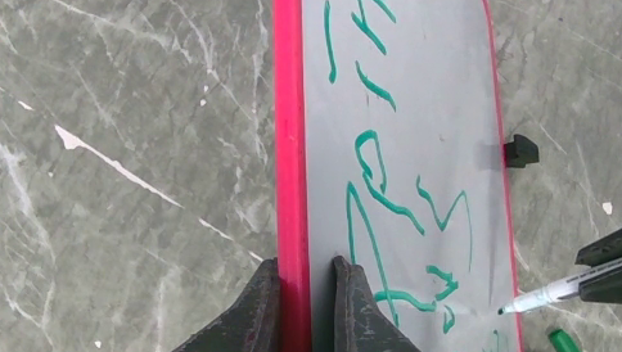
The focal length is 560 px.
The distance from the camera to the whiteboard at pixel [415, 67] is 22.5 cm.
Measured from the camera, the marker at pixel [557, 296] is 24.7 cm away.
From the lens, point [400, 80] is about 20.6 cm away.
